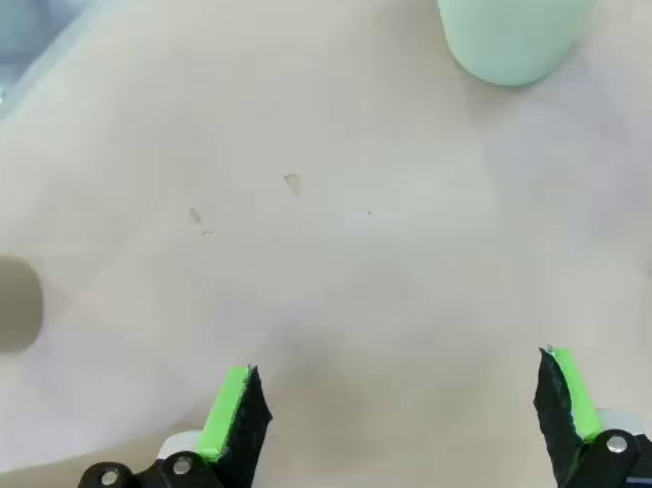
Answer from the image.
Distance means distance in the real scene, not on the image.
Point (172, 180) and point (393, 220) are 12.9cm apart.
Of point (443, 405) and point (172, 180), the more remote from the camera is point (172, 180).
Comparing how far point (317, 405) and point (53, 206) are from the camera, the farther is point (53, 206).
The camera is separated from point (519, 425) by 22.1cm.
